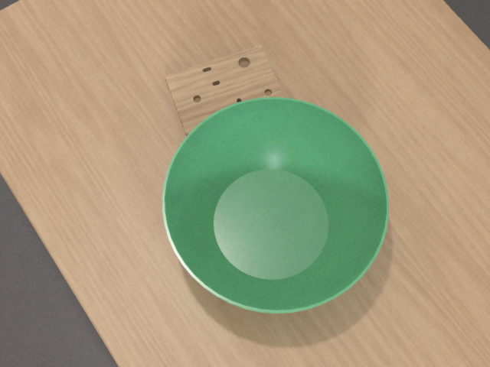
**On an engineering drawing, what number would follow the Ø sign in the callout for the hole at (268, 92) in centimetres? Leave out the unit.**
0.9

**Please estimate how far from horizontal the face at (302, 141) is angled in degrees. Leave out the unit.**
56

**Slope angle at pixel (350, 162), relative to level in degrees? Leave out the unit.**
64

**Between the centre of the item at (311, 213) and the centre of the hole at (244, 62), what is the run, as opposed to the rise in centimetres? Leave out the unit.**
19.6

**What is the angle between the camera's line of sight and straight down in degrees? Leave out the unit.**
20

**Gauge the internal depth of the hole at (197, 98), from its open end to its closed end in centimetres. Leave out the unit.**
0.7

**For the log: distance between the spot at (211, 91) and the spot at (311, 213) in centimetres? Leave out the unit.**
18.3

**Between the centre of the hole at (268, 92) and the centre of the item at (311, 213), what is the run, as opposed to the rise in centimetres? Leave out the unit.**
15.5

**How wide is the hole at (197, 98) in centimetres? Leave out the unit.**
0.9

